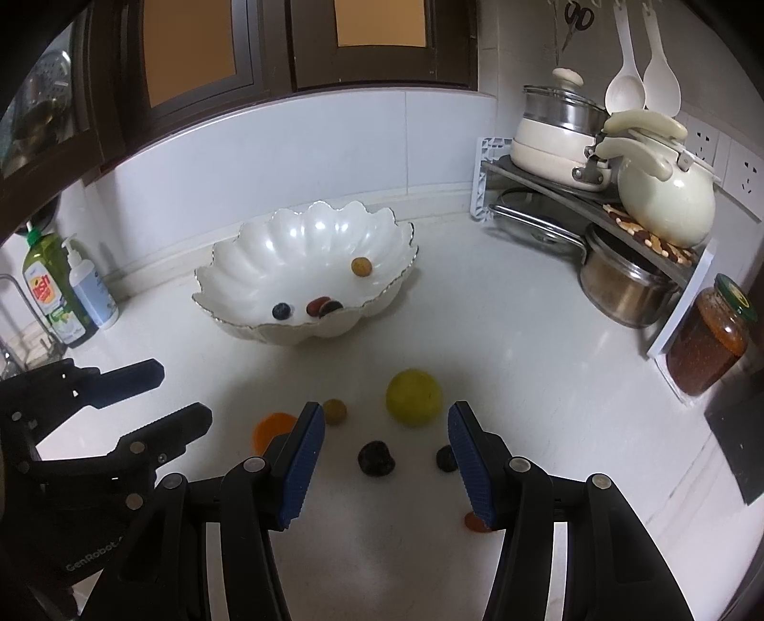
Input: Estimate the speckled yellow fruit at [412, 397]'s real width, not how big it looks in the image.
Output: 4.6 cm.
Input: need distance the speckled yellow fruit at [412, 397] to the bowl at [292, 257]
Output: 31.0 cm.
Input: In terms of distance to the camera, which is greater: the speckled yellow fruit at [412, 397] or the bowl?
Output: The bowl.
